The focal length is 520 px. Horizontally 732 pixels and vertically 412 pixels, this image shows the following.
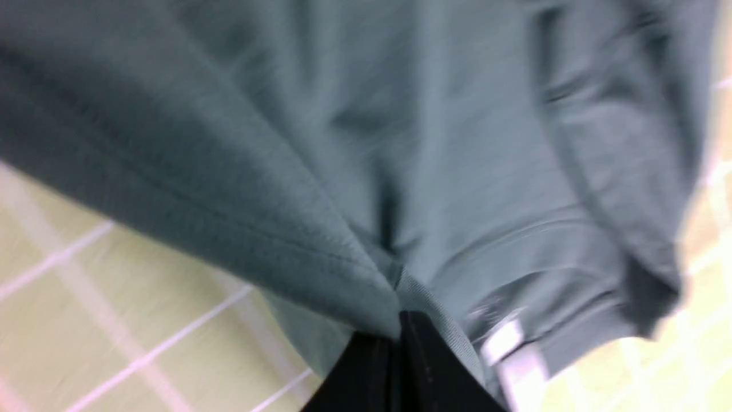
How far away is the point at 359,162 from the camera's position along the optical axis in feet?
0.649

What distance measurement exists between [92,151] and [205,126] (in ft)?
0.113

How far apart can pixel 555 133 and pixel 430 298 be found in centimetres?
9.2

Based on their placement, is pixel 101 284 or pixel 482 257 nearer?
pixel 101 284

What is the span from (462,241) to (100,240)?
0.142m

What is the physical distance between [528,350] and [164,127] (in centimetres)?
19.9

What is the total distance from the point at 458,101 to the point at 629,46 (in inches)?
3.55

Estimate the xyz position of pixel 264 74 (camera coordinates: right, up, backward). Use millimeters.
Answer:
(-38, 48, -176)

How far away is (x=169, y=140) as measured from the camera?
0.541 ft

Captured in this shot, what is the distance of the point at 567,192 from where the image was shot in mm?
245

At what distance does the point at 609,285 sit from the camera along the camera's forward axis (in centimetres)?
27.3

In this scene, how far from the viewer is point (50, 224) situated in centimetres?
16.6

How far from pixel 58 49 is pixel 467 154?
0.149 metres

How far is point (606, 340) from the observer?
282 millimetres

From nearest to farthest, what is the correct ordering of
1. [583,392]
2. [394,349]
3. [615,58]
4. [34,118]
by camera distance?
[394,349] → [34,118] → [615,58] → [583,392]

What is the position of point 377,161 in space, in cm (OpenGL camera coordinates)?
(0.0, 2.1, -20.0)

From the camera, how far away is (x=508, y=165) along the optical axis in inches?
9.00

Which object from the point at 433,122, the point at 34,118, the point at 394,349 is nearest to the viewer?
the point at 394,349

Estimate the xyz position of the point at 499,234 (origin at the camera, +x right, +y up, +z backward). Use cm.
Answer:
(5.6, -0.9, -23.6)

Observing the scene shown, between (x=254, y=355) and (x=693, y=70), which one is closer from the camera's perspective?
(x=254, y=355)

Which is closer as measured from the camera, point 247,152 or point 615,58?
point 247,152

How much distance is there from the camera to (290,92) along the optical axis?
0.180 meters

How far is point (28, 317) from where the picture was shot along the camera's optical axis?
0.558ft
